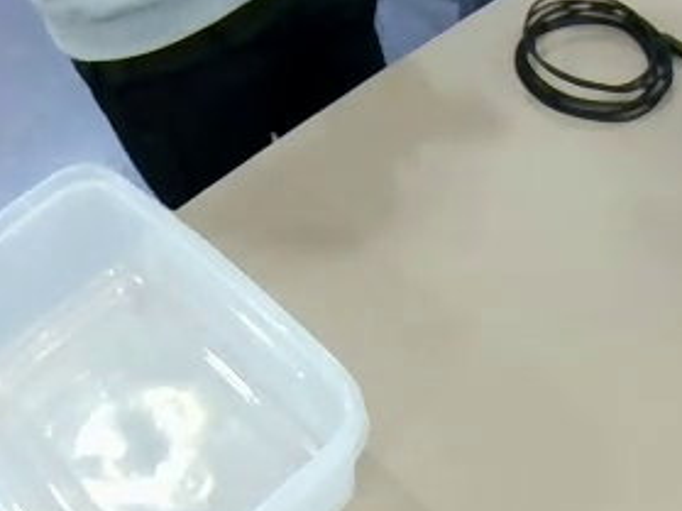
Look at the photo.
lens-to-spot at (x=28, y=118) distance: 242.0 cm.
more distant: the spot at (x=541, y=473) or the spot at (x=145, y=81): The spot at (x=145, y=81).
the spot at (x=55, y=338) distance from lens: 68.1 cm.
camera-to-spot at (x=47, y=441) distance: 62.3 cm.
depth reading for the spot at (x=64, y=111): 240.5 cm.
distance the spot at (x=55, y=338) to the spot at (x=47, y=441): 9.3 cm.
